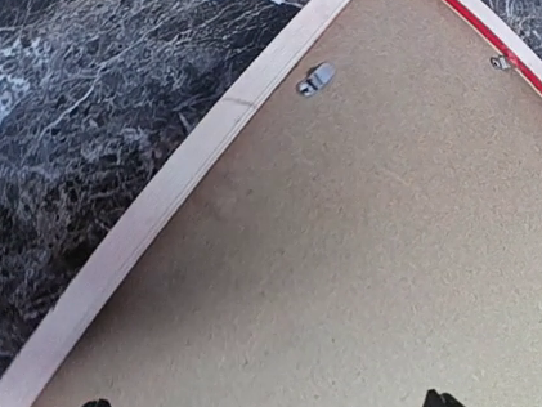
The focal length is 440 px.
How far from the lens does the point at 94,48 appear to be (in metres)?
0.192

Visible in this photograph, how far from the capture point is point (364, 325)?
19.8cm

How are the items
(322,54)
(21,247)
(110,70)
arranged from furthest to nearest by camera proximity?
1. (322,54)
2. (110,70)
3. (21,247)

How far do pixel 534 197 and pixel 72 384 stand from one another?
266mm

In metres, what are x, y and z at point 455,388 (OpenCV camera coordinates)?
(0.097, 0.097, 0.205)

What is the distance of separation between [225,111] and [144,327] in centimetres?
10.2

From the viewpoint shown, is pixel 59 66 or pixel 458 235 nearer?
pixel 59 66

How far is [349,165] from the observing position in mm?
208

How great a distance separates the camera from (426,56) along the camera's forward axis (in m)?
0.231

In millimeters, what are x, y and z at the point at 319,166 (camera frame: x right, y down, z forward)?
(23, -17, 204)

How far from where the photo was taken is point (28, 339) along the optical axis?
164 millimetres

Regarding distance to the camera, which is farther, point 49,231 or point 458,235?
point 458,235

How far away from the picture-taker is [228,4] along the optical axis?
21.2 centimetres

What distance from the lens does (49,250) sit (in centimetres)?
17.3

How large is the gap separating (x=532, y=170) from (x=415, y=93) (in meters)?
0.093

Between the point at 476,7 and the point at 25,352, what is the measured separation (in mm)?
315

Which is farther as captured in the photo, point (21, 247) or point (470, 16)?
point (470, 16)

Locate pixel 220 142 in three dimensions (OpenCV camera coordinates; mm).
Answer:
(-22, -27, 195)

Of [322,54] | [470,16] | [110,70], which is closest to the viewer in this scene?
[110,70]

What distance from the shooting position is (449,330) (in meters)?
0.209

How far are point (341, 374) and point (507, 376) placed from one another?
10.7 centimetres

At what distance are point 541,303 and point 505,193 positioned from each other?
0.233 ft

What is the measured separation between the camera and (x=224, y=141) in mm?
195
